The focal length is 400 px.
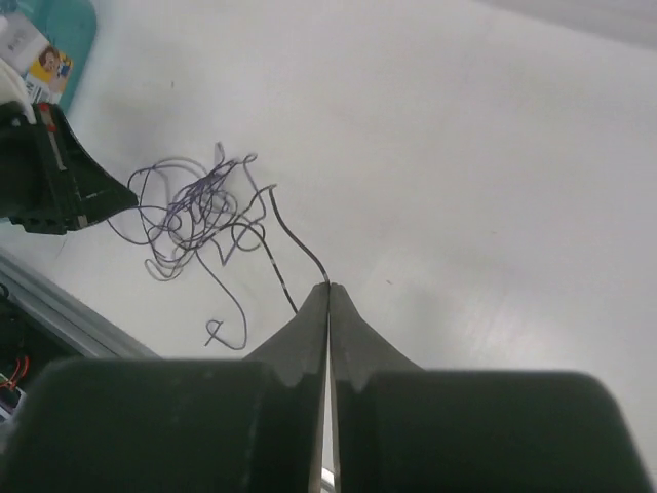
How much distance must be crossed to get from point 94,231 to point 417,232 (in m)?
0.368

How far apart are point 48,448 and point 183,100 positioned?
0.492m

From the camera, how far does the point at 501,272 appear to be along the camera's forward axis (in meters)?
0.359

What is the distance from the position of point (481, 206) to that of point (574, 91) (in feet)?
0.441

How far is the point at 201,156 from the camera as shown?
1.458ft

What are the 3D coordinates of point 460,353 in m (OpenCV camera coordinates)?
(0.116, 0.096, 0.358)

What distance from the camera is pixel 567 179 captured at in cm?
35.8

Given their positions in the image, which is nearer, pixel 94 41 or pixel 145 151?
pixel 145 151

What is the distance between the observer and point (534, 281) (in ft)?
1.157

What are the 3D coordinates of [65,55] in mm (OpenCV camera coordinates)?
(-311, -221, 462)

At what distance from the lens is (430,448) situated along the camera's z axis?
0.030 m

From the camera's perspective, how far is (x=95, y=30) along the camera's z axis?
49.7cm

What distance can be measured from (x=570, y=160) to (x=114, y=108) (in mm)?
501

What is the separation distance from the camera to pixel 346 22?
429 millimetres

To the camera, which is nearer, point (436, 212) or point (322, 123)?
point (436, 212)

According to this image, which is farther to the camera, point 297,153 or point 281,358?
point 297,153

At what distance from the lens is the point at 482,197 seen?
37.2cm

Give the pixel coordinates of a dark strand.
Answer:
[293,236]
